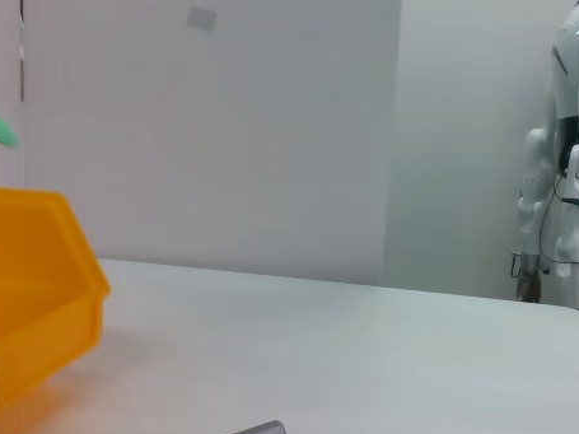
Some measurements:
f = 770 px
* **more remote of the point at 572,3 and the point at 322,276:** the point at 572,3
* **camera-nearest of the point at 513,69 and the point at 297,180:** the point at 297,180
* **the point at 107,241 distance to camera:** 85.8cm
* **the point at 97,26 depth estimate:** 83.4cm
